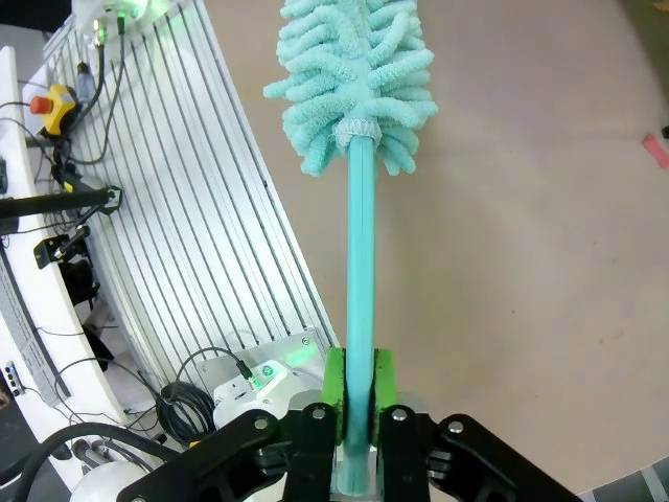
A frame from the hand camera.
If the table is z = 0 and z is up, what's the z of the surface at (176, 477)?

about 0.295 m

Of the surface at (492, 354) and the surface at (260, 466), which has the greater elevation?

the surface at (260, 466)

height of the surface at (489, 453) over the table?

about 0.265 m

